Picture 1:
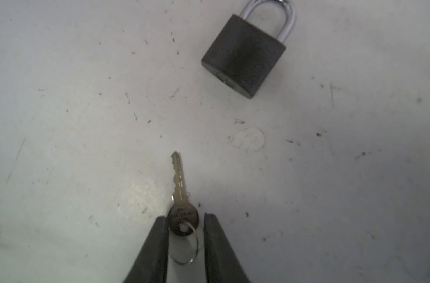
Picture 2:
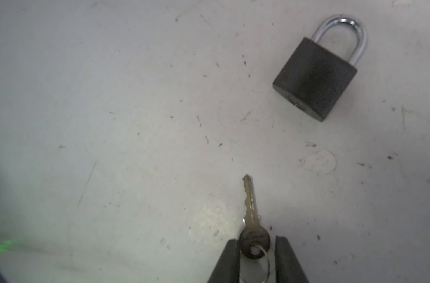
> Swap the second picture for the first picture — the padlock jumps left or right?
Left
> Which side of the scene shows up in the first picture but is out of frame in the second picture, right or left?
Right
